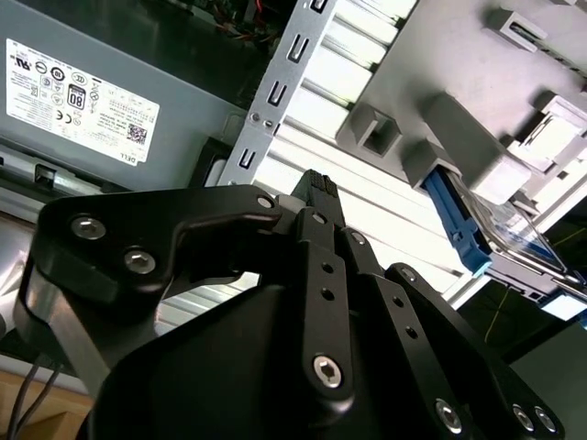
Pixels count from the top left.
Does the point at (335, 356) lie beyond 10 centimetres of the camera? No
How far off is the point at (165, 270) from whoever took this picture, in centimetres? 7.4 centimetres
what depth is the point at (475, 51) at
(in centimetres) 30.9 centimetres
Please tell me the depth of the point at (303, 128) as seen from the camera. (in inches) 14.2 inches
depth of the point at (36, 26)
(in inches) 6.8 inches
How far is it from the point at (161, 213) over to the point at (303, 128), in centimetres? 28.9 centimetres
